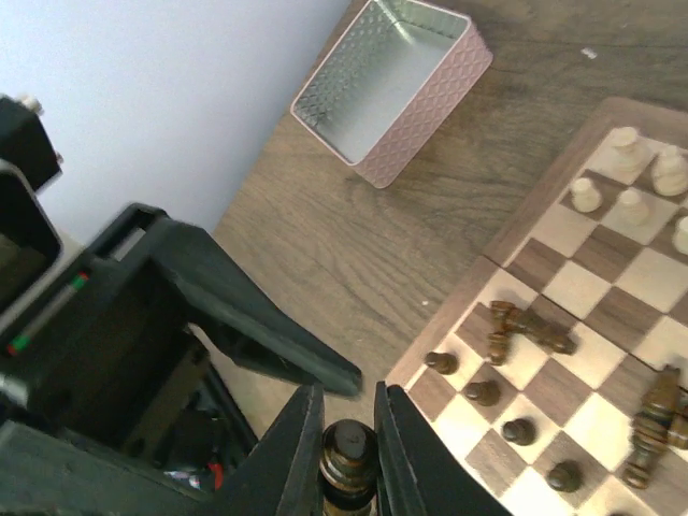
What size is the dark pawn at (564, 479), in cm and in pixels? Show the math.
Actual size ≈ 1.6 cm
Endpoints: (564, 461), (564, 491)
Apparent size = 491 - 461 = 30 px
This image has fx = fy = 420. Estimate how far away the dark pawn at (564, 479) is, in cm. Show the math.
Depth = focal length × actual size / apparent size = 420 × 1.6 / 30 = 22.4 cm
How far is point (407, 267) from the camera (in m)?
0.388
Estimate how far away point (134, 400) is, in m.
0.153
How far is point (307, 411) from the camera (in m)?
0.077
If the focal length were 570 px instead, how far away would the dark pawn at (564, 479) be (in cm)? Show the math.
Depth = focal length × actual size / apparent size = 570 × 1.6 / 30 = 30.4 cm
